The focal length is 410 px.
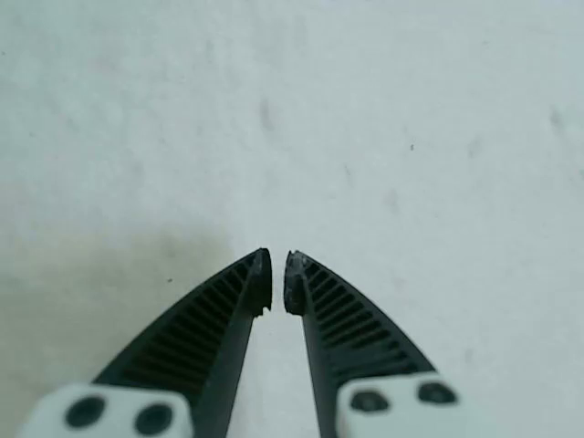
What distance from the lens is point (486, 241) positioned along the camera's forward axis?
194 mm

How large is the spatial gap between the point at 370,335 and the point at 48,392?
0.328 feet

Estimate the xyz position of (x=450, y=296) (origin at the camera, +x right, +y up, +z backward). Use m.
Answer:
(0.072, -0.037, -0.183)

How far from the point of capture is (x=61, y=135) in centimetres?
13.6

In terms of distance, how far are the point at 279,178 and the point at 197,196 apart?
1.28 inches

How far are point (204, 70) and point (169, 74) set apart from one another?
13mm

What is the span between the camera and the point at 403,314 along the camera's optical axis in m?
0.17

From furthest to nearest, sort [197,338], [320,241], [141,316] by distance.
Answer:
1. [320,241]
2. [141,316]
3. [197,338]

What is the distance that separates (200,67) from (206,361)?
11.0 cm

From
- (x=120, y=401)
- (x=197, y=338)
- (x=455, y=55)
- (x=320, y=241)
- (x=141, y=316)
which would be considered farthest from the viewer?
(x=455, y=55)

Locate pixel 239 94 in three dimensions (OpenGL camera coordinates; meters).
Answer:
(-0.018, 0.045, -0.159)

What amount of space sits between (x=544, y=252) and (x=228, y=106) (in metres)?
0.17

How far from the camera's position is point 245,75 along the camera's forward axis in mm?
161

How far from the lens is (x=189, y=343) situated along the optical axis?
0.302 feet

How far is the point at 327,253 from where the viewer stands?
0.540 ft

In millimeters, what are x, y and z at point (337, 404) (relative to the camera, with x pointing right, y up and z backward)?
(9, -35, -75)

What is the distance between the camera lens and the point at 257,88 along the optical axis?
0.16 metres

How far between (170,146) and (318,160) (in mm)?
58

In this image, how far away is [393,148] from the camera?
0.18 meters

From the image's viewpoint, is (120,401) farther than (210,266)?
No

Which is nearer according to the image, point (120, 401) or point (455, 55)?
point (120, 401)

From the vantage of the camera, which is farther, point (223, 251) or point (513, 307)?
point (513, 307)

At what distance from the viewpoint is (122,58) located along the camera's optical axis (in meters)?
0.14
